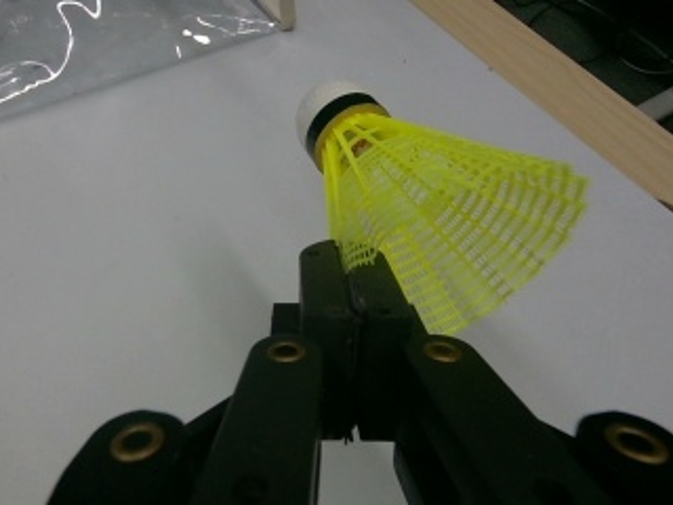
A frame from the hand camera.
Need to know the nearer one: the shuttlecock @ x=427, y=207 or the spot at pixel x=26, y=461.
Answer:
The shuttlecock @ x=427, y=207 is the nearer one.
